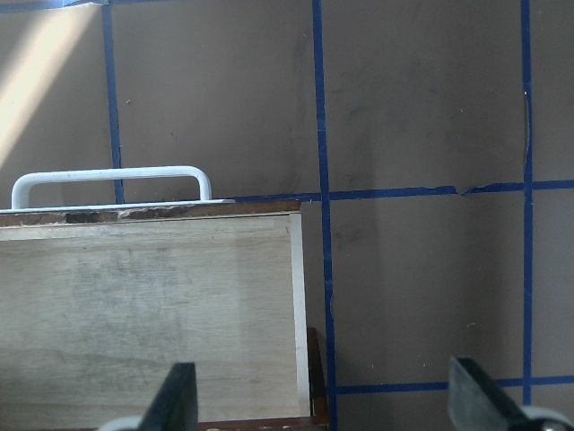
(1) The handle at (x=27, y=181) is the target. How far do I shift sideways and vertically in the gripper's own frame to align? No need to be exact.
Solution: left: 23cm / up: 7cm
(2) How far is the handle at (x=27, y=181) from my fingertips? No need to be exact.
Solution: 31cm
